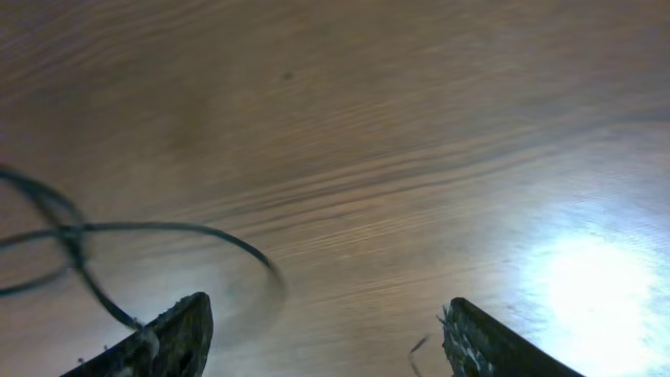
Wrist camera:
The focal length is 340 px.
the spot at (462,87) z-depth (centimetres) = 23.5
the spot at (471,87) distance to camera (centimetres) = 23.4
the spot at (574,346) distance from viewpoint (centimetres) = 26.6
depth excess of the spot at (88,296) over the spot at (248,80) (centimetres) = 6.4
range to the spot at (253,120) (centimetres) = 26.0
viewer distance to the spot at (518,193) (centimetres) = 24.6
